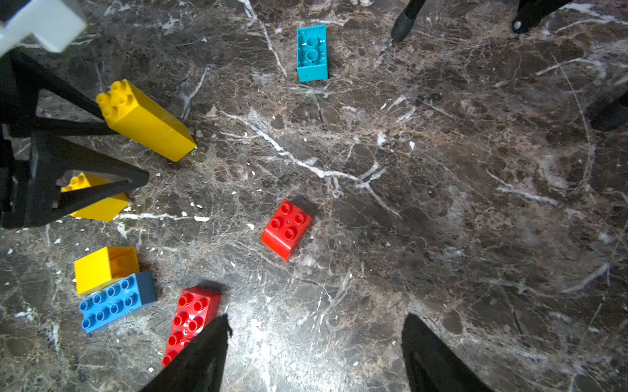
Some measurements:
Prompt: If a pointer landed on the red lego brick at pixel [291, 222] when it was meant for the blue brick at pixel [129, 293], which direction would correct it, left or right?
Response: left

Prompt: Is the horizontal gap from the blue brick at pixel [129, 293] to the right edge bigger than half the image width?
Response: yes

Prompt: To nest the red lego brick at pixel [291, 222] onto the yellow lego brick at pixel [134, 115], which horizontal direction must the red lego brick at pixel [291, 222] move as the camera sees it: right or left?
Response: left

